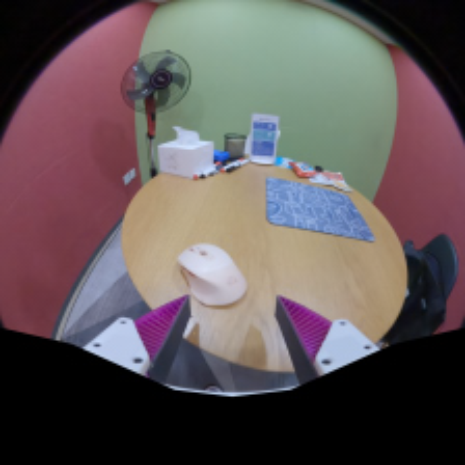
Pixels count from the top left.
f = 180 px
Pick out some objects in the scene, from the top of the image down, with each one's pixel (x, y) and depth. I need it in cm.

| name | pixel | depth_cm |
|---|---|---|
| white smartphone | [264, 127] | 58.6 |
| black mesh pen holder | [233, 142] | 61.5 |
| blue object | [219, 156] | 59.6 |
| white tissue box | [187, 160] | 48.7 |
| snack packet | [283, 162] | 70.3 |
| snack packet | [302, 169] | 61.3 |
| snack packet | [335, 179] | 63.6 |
| blue patterned mouse pad | [293, 204] | 44.3 |
| white computer mouse | [212, 277] | 21.7 |

